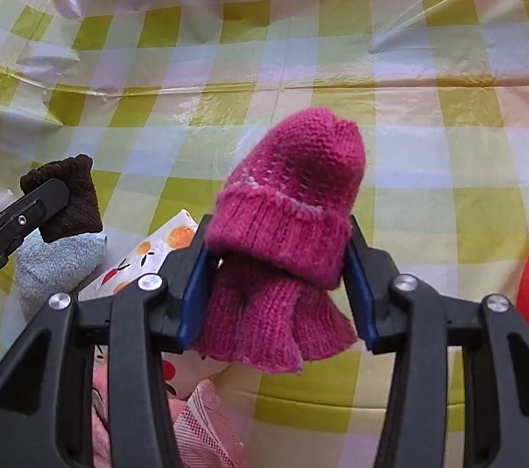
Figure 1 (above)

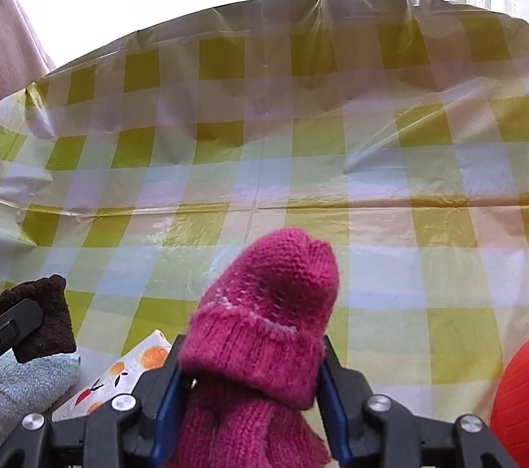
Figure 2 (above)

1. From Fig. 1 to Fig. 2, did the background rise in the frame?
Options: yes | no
no
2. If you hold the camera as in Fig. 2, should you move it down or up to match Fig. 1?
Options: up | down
down
